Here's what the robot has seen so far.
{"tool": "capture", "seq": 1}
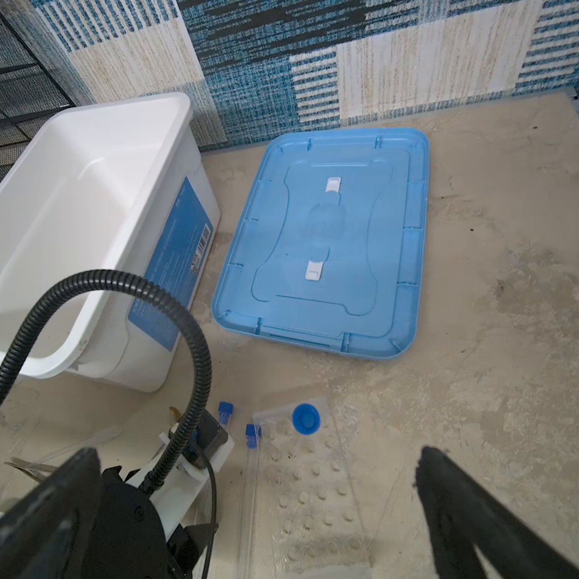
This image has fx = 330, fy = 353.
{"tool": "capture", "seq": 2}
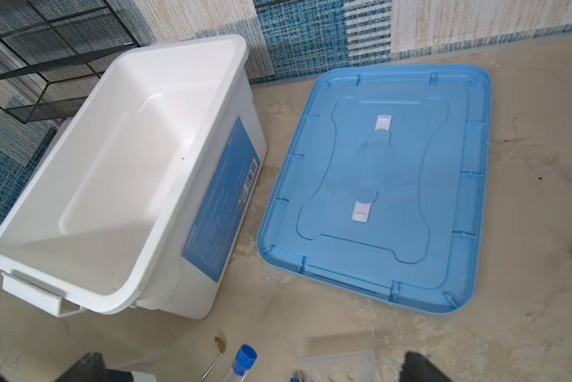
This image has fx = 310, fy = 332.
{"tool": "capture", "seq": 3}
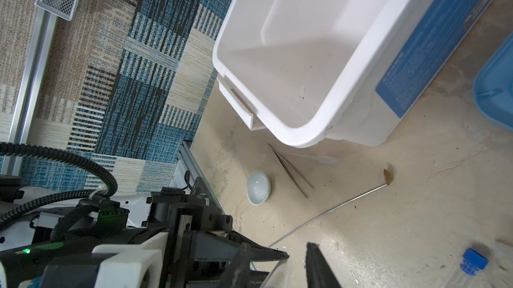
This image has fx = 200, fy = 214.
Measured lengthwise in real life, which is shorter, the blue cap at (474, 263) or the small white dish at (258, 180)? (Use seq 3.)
blue cap
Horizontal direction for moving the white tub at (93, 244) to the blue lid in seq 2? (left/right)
right
